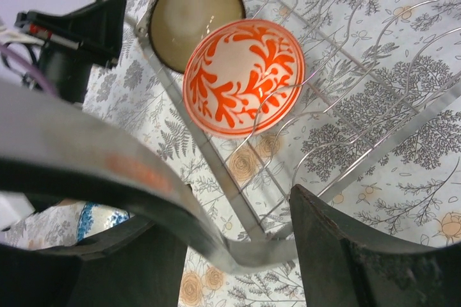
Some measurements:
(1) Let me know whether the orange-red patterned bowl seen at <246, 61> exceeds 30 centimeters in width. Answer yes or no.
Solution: No.
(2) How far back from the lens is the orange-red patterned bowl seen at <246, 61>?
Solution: Around 26.5 centimeters.
